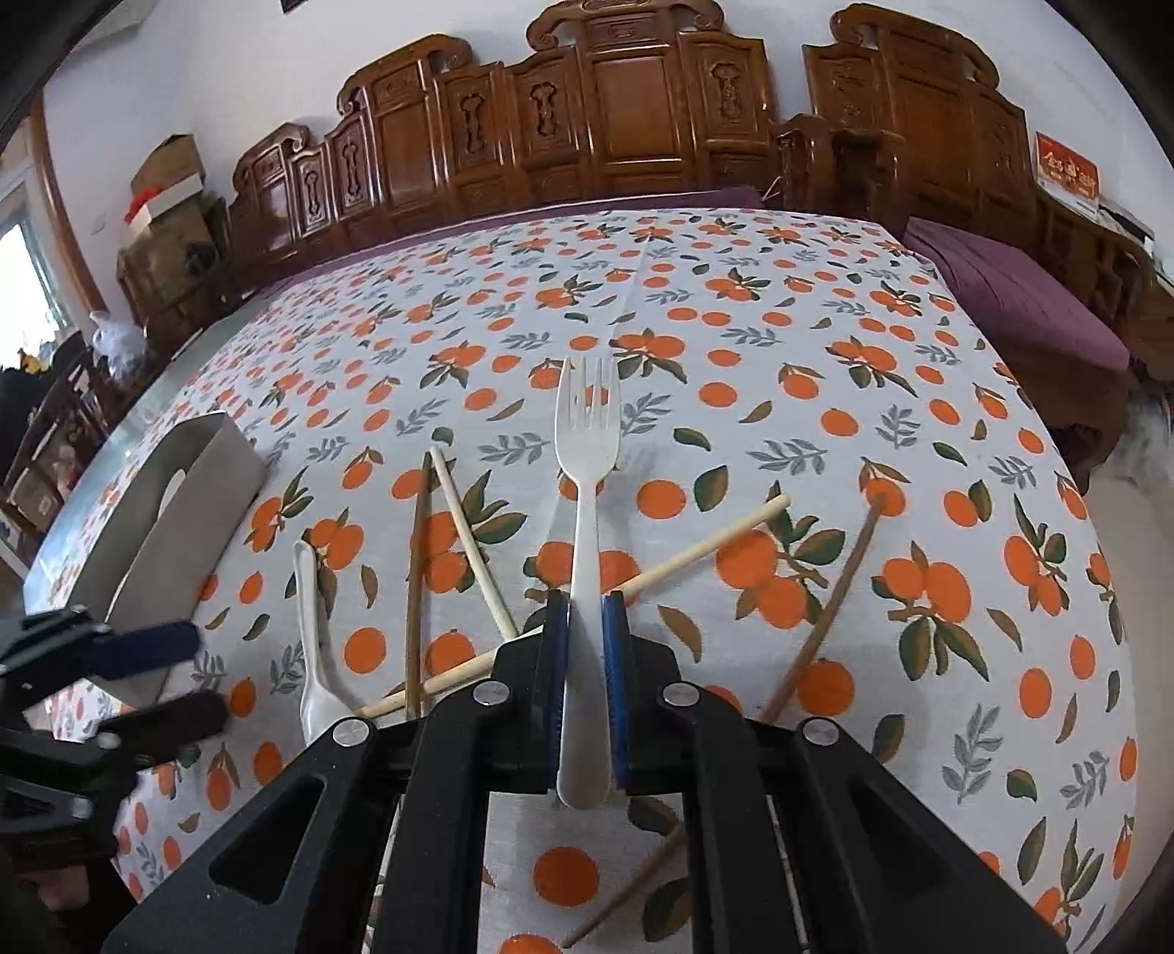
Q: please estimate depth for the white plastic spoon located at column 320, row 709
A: about 14.9cm
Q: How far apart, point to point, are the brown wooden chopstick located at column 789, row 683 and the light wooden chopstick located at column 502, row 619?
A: about 10.7cm
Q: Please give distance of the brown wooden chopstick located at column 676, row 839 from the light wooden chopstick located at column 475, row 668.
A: about 9.3cm
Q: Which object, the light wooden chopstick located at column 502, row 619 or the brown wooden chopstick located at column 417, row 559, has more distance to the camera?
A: the brown wooden chopstick
